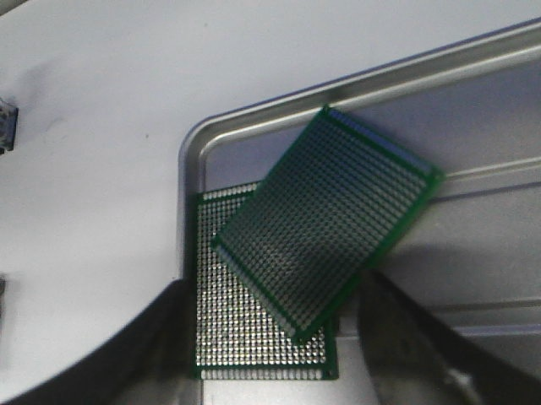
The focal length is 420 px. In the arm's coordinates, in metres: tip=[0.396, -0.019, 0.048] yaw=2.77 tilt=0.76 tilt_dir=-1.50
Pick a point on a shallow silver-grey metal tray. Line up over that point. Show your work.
Shallow silver-grey metal tray: at (461, 103)
Spot straight below the gripper: (322, 311)
Gap right in the picture ≈ 0.057 m
Gap up in the picture ≈ 0.074 m
Picture right, in the arm's axes = (cos(yaw), sin(yaw)) = (cos(2.77), sin(2.77)) = (-0.932, 0.363)
Picture up, in the arm's axes = (-sin(yaw), cos(yaw)) = (-0.363, -0.932)
Move = gap right × picture right + gap up × picture up = 0.057 × (-0.932, 0.363) + 0.074 × (-0.363, -0.932) = (-0.080, -0.048) m
Target = tip + move = (0.396, -0.019) + (-0.080, -0.048) = (0.316, -0.067) m
Length of the move = √((-0.080)² + (-0.048)²) = 0.093 m
Lined up before the move (within 0.02 m)? 0.093 ≥ 0.02, so no
